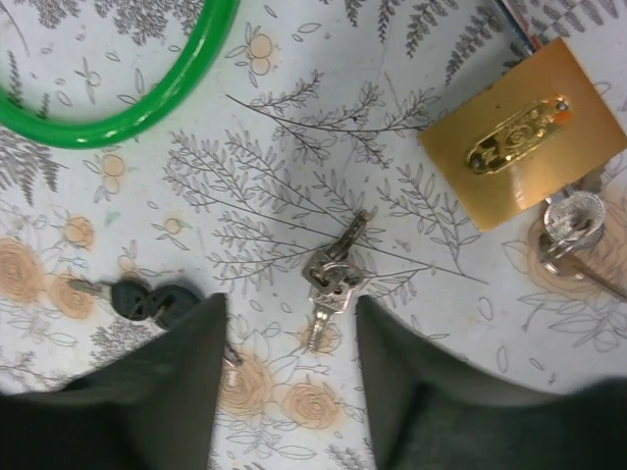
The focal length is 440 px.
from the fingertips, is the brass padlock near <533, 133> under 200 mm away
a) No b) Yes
b) Yes
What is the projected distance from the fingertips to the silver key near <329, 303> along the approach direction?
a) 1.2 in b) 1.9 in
a) 1.2 in
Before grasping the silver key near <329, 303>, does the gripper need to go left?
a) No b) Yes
a) No
